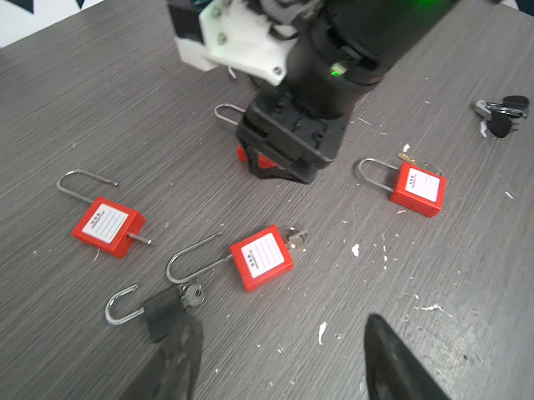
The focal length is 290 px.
**Is the black lock at pixel x=162, y=310 less than 0.4 m from where the fingers end? Write 1 for yes and 0 for no.**
1

